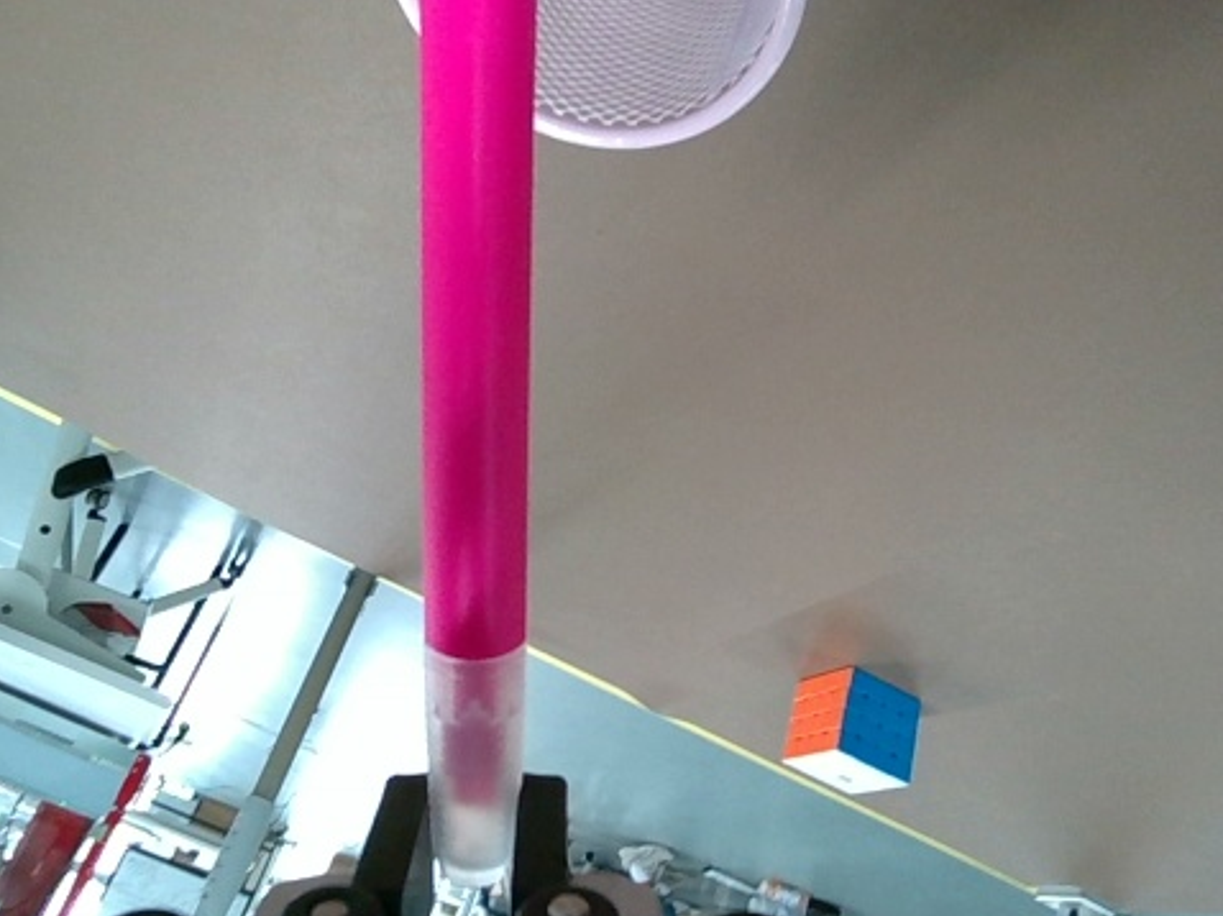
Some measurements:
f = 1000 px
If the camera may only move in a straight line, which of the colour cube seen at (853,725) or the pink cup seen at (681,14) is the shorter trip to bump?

the pink cup

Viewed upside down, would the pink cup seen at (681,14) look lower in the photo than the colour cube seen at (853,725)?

yes

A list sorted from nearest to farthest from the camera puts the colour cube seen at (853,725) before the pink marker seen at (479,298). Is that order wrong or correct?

wrong

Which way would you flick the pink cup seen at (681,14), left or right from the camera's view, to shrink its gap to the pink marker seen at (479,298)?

left

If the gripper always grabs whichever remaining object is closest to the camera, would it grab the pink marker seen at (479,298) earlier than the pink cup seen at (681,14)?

yes

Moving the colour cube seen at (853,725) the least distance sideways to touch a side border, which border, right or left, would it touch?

right

